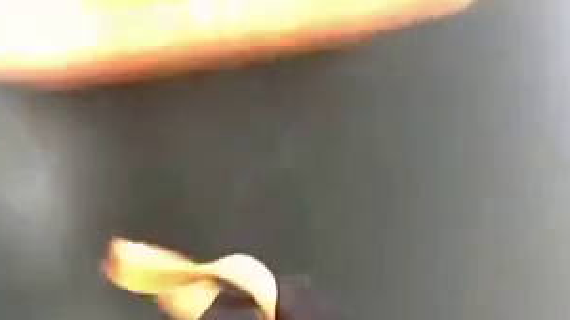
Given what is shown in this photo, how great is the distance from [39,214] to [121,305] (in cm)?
3.9

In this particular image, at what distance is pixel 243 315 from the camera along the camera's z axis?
0.084 meters

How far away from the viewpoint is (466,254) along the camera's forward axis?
21.9 centimetres

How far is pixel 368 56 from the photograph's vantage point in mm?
217

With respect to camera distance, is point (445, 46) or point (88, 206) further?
point (445, 46)

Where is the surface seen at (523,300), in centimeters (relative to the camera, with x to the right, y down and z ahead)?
(8.2, 4.9, 22.3)

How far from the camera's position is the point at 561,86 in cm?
23.4

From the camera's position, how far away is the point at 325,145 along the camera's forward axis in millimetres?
210

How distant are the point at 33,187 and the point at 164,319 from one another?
5.9cm

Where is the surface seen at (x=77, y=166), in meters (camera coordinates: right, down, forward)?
(-0.066, 0.002, 0.190)

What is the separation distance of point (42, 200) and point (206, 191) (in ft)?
0.170

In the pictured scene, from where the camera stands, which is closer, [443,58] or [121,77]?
[121,77]

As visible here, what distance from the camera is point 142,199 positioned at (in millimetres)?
194

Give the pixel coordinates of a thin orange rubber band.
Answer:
(180,277)

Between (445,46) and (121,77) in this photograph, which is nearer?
(121,77)

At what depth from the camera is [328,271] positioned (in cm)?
20.6

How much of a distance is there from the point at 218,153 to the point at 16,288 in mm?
77

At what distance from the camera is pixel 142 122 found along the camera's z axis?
196 mm
